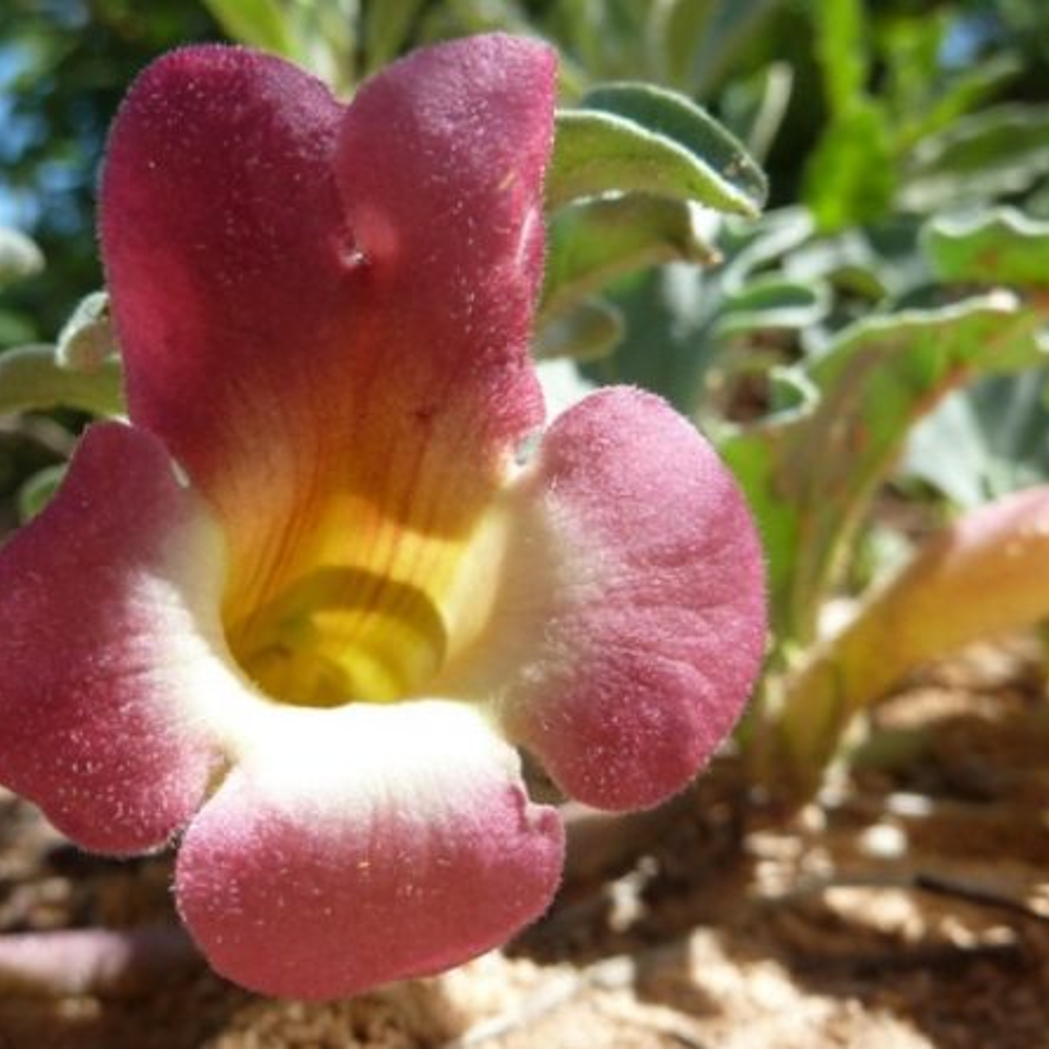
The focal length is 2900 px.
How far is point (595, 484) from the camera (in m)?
0.164
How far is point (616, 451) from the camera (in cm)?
16.4
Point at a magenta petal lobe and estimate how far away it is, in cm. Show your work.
Pixel: (88, 651)
Edges: (69, 835), (121, 425)
Apparent size = √((121 - 69)² + (835 - 425)²) = 413 px
Physical size ≈ 2.2 cm
Distance = focal length × physical size / apparent size = 2900 × 2.2 / 413 = 15.4 cm
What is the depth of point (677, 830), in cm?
22.2
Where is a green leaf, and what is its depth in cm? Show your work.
Pixel: (859, 437)
Edges: (772, 602), (991, 295)
Apparent size = √((991 - 772)² + (602 - 295)²) = 377 px
Physical size ≈ 2.8 cm
Distance = focal length × physical size / apparent size = 2900 × 2.8 / 377 = 21.5 cm
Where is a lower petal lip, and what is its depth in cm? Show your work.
Pixel: (364, 852)
Edges: (175, 894), (552, 809)
Apparent size = √((552 - 175)² + (894 - 809)²) = 386 px
Physical size ≈ 2.0 cm
Distance = focal length × physical size / apparent size = 2900 × 2.0 / 386 = 15.0 cm
